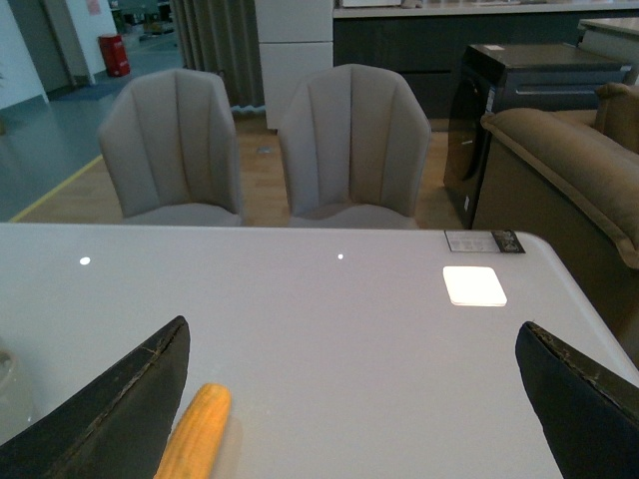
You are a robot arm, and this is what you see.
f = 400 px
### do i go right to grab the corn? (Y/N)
N

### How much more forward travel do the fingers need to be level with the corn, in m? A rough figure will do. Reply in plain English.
0.16 meters more.

